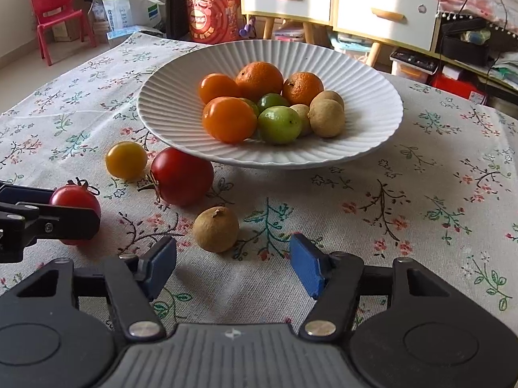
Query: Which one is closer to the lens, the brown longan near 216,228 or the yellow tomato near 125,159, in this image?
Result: brown longan
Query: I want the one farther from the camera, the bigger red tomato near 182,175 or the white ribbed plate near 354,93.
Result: white ribbed plate
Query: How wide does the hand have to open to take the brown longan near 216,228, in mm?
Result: 24
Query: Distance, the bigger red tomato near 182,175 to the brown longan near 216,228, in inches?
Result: 1.6
